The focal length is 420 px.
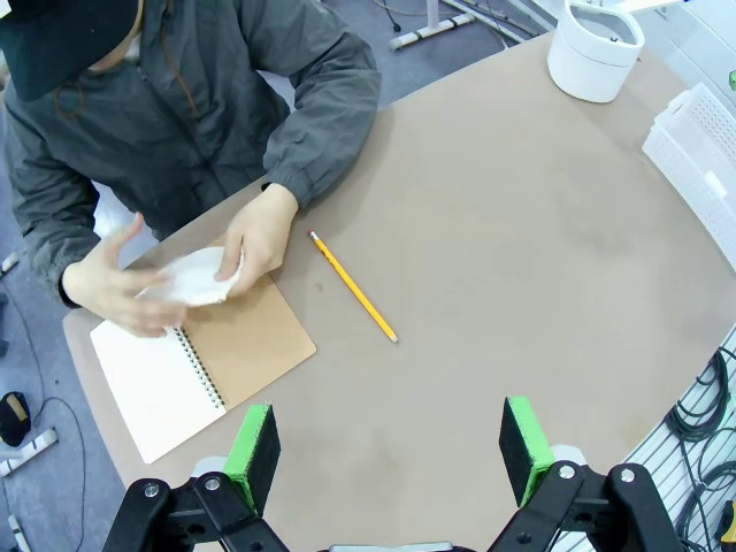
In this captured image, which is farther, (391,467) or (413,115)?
(413,115)

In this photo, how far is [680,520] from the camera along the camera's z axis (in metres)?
0.479

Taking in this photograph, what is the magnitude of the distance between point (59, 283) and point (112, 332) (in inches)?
4.31

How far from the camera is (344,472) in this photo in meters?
0.443

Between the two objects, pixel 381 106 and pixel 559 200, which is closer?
pixel 559 200

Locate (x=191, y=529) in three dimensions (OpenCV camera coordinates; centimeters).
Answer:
(-4.5, 6.4, 8.7)

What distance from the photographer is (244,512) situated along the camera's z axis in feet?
0.271

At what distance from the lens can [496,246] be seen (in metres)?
0.513

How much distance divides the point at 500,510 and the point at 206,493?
0.438 m

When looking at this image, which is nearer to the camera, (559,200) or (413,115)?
(559,200)

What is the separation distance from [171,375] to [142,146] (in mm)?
309

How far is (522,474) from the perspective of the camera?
0.103m

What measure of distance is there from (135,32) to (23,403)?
1771 millimetres

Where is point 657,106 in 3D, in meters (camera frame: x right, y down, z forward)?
(0.528, -0.315, 0.574)

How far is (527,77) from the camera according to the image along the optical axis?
1.969 ft

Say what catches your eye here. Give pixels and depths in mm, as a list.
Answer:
- pencil (353, 289): 503 mm
- crumpled-looking paper (190, 277): 457 mm
- bin (592, 52): 483 mm
- notebook (197, 368): 487 mm
- basket (696, 151): 543 mm
- table (518, 254): 508 mm

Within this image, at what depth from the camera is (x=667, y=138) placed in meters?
0.477

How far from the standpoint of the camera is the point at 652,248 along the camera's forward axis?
49.6 cm
